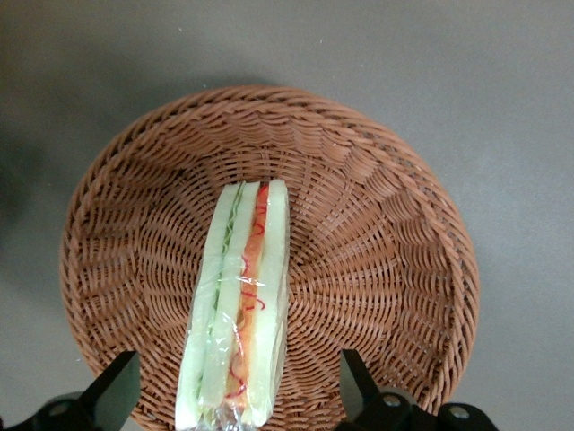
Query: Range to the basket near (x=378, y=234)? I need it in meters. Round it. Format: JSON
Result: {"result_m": 0.26}
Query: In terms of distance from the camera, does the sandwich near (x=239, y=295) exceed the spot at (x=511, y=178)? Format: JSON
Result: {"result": false}
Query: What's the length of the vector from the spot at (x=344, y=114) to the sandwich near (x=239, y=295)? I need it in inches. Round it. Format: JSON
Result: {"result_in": 5}
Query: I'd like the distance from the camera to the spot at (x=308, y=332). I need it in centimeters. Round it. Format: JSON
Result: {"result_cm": 28}
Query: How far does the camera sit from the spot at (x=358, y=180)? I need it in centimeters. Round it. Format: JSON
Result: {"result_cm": 25}
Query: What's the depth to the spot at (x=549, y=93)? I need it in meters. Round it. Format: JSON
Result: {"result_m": 0.23}
